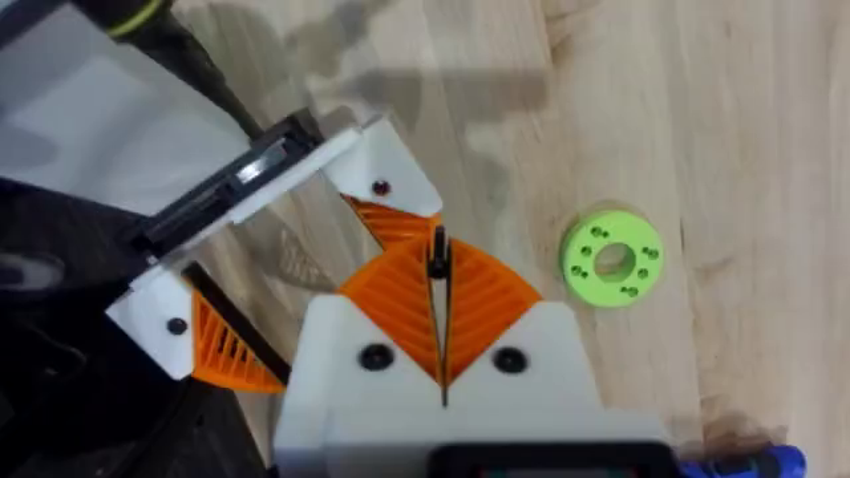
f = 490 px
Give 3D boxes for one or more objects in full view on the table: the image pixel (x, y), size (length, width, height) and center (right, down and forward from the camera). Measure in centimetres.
- lime green round disc: [612, 258]; [9.0, 8.4, 2.2]; [16.4, 1.5, 43.6] cm

